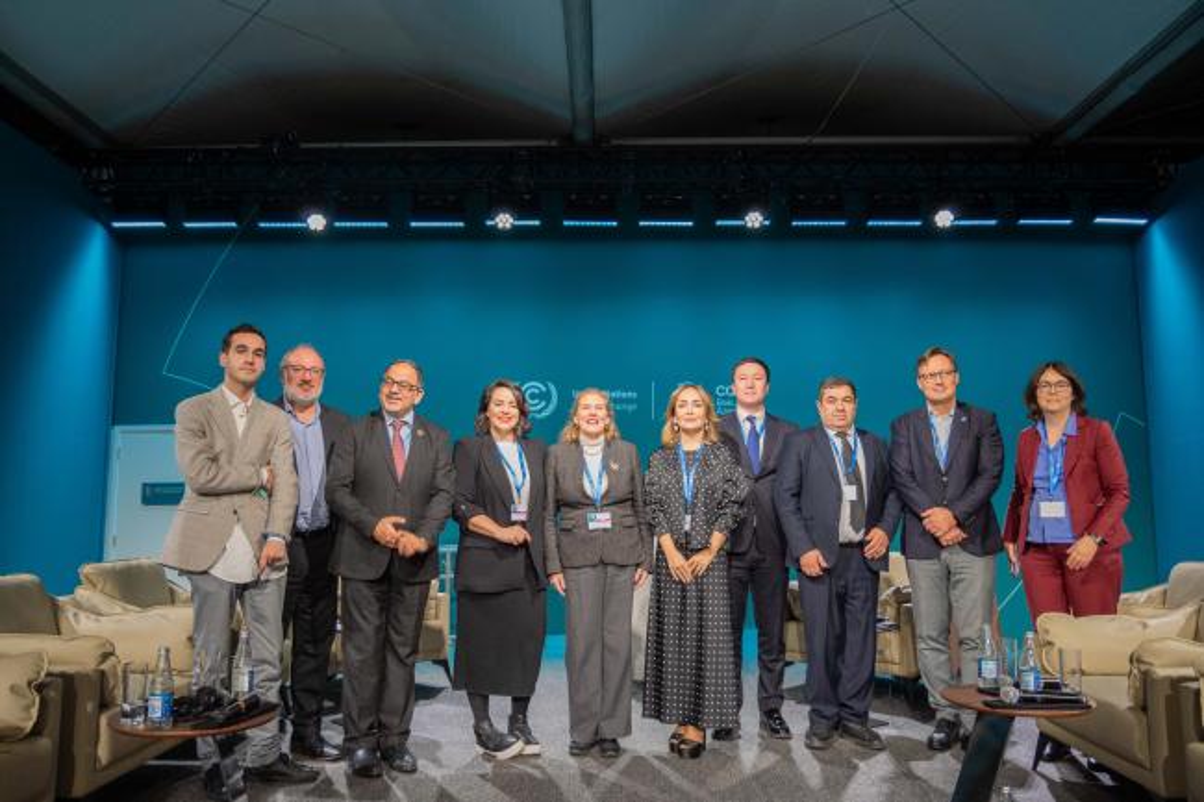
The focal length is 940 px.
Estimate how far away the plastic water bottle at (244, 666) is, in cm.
294.3
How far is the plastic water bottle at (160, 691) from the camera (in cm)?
268.6
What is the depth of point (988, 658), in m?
3.154
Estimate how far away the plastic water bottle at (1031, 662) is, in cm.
308.0
